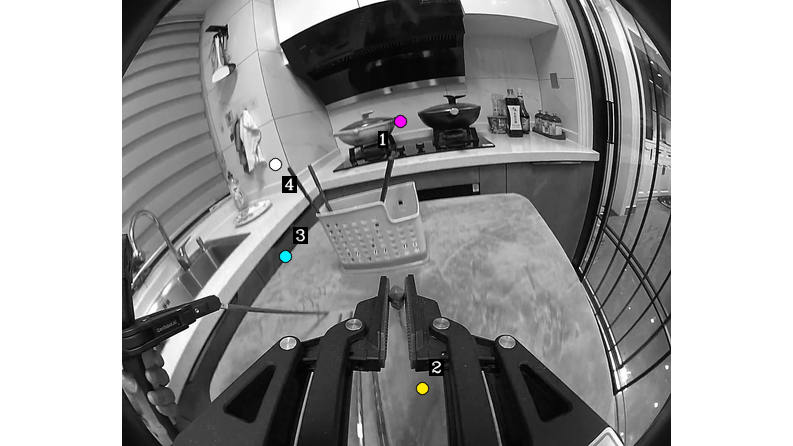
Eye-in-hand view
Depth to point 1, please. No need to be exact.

I'd estimate 1246 mm.

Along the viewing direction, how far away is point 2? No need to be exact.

Depth: 215 mm.

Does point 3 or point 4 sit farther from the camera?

Point 4 is further away.

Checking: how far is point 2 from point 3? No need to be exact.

Roughly 614 mm in a straight line.

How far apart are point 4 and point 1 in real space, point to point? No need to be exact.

About 807 mm apart.

